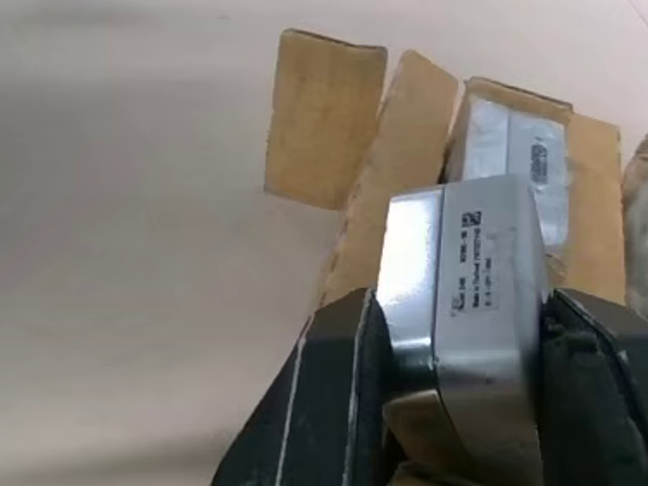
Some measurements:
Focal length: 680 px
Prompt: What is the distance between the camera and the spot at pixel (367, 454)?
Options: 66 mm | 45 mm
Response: 66 mm

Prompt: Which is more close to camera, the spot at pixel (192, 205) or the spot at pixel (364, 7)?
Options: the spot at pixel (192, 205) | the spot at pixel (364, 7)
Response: the spot at pixel (192, 205)

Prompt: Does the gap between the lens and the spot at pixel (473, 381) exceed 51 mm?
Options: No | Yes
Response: Yes

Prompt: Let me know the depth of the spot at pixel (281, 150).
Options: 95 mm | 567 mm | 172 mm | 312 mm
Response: 172 mm

